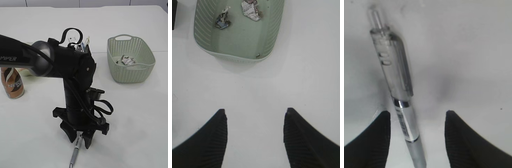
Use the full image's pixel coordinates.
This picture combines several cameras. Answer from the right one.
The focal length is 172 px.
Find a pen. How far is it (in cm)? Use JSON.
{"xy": [395, 88], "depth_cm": 10.5}
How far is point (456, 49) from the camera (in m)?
0.107
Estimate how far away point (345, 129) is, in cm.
12.9
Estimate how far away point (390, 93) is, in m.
0.117
